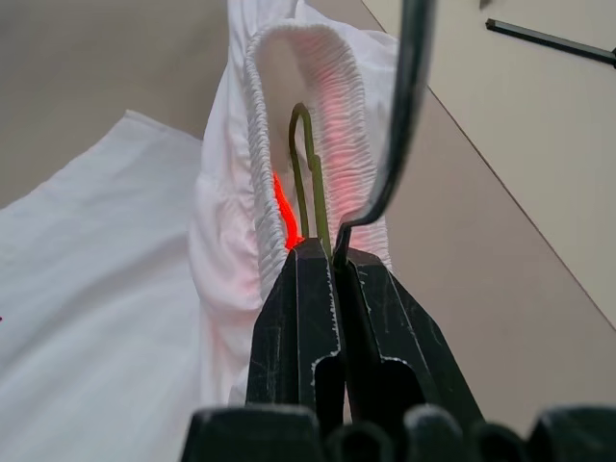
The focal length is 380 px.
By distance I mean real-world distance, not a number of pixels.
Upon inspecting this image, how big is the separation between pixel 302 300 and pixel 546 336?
0.244 meters

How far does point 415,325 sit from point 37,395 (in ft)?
0.633

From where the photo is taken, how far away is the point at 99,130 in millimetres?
263

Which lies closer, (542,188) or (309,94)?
(309,94)

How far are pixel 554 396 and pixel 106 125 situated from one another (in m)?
0.339

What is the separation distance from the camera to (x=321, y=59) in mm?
150

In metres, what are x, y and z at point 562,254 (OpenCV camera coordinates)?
(0.193, 0.023, 0.279)

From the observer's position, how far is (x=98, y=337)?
19.5 centimetres

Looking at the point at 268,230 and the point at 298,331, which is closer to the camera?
the point at 298,331

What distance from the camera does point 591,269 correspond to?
0.278 meters

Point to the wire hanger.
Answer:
(394, 124)

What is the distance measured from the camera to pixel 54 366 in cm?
18.4

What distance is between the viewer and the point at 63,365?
0.185m

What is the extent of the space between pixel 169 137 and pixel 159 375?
0.163 m

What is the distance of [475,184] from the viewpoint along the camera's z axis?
294mm

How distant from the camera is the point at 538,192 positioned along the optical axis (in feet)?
1.008

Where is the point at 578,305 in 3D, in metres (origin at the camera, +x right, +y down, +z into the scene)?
(0.193, 0.057, 0.262)

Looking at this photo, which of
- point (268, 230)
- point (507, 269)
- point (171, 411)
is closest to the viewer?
point (268, 230)
